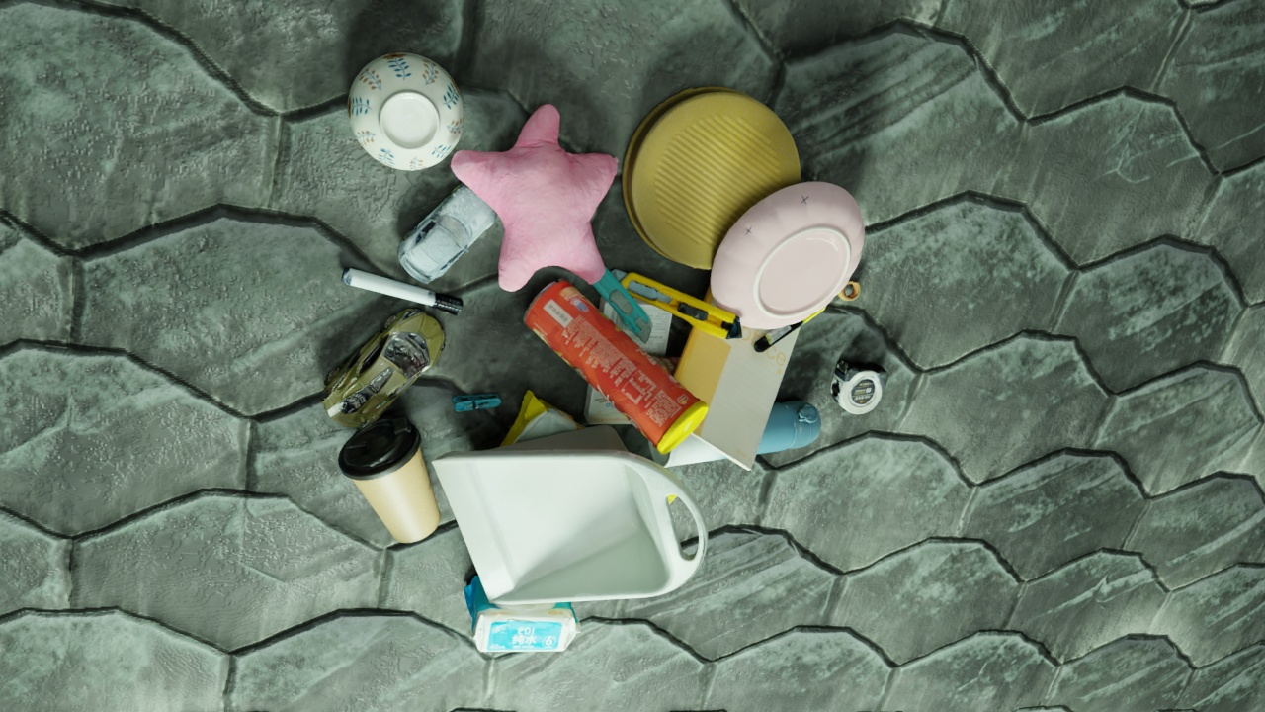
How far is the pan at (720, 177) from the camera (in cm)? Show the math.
Edge pixels: (639, 235), (770, 108)
True span across the line of sight ≈ 20.9 cm
Apparent span = √((770 − 639)² + (235 − 108)²) = 182 px
Focal length ≈ 910 px
Distance = focal length × true span / apparent span = 910 × 20.9 / 182 = 104.5 cm
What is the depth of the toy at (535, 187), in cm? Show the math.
Edge pixels: (532, 112), (531, 277)
True span across the line of sight ≈ 17.3 cm
Apparent span = √((532 − 531)² + (277 − 112)²) = 165 px
Distance = focal length × true span / apparent span = 910 × 17.3 / 165 = 95.4 cm
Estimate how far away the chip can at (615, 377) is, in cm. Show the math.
Edge pixels: (538, 292), (689, 434)
True span across the line of sight ≈ 22.3 cm
Apparent span = √((689 − 538)² + (434 − 292)²) = 207 px
Distance = focal length × true span / apparent span = 910 × 22.3 / 207 = 98.0 cm
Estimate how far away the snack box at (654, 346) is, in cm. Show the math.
Edge pixels: (643, 303), (624, 424)
True span across the line of sight ≈ 14.6 cm
Apparent span = √((643 − 624)² + (424 − 303)²) = 122 px
Distance = focal length × true span / apparent span = 910 × 14.6 / 122 = 108.9 cm
